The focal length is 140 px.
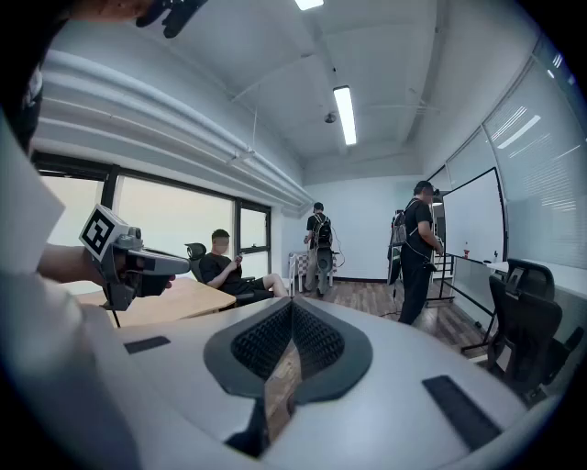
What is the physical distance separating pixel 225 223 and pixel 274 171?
1.038 metres

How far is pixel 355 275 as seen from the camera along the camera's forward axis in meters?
3.021

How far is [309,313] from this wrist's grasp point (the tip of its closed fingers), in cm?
2.7

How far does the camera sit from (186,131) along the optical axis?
78.0cm

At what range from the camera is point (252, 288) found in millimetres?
1284

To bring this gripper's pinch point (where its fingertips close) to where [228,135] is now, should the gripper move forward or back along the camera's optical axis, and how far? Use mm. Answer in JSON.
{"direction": "forward", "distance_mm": 918}

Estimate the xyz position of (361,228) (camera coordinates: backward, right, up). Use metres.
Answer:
(-2.958, 1.498, 0.077)

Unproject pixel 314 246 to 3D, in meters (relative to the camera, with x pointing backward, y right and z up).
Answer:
(-2.309, 0.315, -0.251)

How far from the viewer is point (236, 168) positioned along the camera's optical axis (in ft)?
4.932

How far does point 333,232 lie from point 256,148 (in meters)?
2.393

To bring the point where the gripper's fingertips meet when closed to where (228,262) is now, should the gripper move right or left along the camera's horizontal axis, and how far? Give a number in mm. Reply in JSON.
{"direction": "left", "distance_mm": 691}

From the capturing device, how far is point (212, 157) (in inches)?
47.26

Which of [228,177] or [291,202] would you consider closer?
[228,177]

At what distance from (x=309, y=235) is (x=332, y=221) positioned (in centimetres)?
112.3

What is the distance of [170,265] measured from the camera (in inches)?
6.58

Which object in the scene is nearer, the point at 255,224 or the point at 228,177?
the point at 228,177

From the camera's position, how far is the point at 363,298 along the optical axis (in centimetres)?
217.5

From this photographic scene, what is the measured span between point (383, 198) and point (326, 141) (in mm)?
1826

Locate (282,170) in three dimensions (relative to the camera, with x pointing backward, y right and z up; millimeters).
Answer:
(-2695, -272, 1251)

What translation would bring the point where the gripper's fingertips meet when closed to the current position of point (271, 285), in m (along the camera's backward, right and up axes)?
(-1.245, -0.231, -0.502)

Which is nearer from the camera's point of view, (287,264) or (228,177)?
(228,177)

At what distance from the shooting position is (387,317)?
1.522 metres

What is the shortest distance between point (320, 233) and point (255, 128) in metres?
2.096

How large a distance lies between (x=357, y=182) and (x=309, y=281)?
96.50 inches

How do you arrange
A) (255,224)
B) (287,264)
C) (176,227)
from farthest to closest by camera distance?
(287,264) > (255,224) > (176,227)

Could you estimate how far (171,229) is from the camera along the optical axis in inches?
48.30

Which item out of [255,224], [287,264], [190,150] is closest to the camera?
[190,150]
